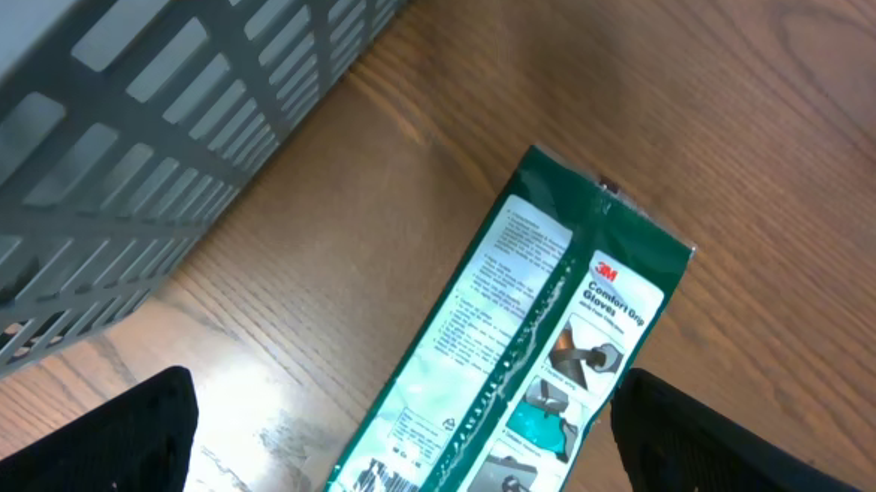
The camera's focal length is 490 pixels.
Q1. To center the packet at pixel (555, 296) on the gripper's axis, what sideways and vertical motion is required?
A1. 104 millimeters right, 116 millimeters down

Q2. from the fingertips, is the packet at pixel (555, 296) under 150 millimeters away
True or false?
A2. false

